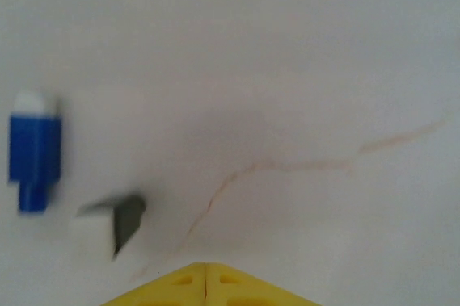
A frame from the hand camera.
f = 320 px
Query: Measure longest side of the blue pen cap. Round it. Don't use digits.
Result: four centimetres
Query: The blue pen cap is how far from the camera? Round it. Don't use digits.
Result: ten centimetres
